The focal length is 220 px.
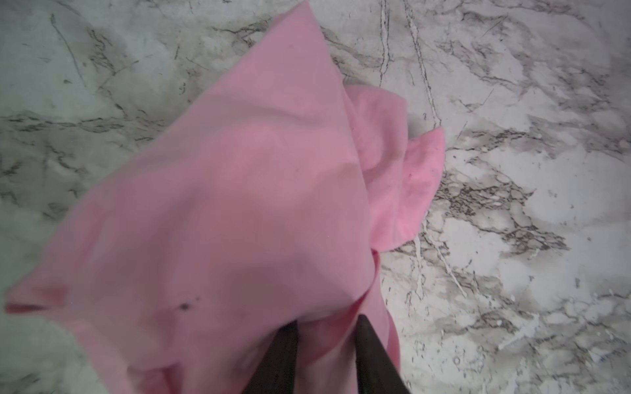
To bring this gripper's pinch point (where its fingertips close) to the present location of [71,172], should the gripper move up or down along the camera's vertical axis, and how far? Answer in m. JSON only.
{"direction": "up", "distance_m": 0.070}

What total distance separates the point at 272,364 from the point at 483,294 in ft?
0.623

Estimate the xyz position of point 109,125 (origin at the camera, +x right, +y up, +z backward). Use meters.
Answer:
(-0.156, 0.052, -0.160)

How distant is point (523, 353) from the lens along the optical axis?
0.180m

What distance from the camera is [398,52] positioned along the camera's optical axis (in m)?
0.207

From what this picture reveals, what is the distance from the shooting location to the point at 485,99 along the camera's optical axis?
0.214 m

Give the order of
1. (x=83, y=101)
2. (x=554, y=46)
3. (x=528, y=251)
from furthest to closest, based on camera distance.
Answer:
1. (x=554, y=46)
2. (x=528, y=251)
3. (x=83, y=101)

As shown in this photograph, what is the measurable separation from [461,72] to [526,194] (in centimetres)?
12.5

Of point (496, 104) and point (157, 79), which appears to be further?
point (496, 104)

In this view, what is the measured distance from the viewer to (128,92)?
166mm

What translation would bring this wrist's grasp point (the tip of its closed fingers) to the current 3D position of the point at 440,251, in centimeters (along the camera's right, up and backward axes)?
(9.7, 1.2, -8.9)

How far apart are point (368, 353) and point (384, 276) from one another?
0.107 meters

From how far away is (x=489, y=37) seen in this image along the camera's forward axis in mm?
227

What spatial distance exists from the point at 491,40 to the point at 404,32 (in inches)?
3.81

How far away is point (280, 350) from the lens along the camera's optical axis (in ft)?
0.238

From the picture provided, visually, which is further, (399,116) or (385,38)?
(385,38)

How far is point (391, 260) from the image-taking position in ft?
0.577

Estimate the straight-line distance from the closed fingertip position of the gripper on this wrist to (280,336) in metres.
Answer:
0.022

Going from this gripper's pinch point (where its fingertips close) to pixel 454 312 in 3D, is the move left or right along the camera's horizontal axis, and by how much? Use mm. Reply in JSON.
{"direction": "right", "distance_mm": 105}

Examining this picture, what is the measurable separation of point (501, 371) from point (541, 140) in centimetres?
20.2

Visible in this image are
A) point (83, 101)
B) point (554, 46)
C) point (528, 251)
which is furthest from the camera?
point (554, 46)

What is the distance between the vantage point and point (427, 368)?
16.7 centimetres

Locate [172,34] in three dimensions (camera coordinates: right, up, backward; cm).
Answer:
(-12.2, 12.6, -17.7)

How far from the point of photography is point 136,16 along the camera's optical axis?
0.574 ft

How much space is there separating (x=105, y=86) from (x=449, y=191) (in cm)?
28.3

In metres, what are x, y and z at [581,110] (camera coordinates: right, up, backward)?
(0.269, 0.091, -0.230)
